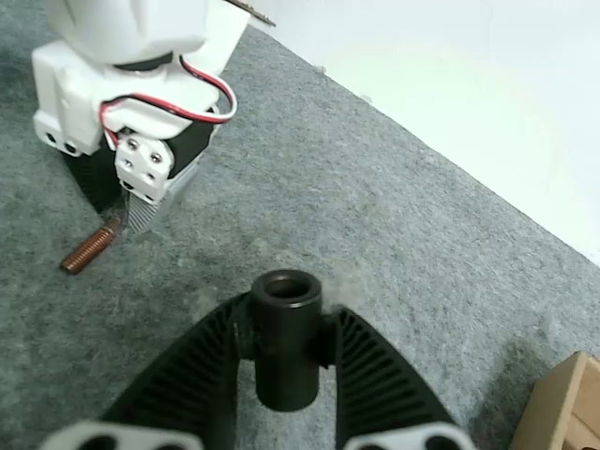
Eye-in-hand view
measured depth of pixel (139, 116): 0.162 metres
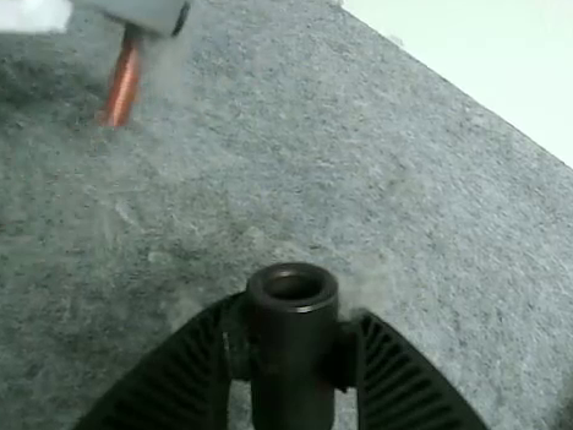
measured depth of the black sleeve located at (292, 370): 0.120 metres
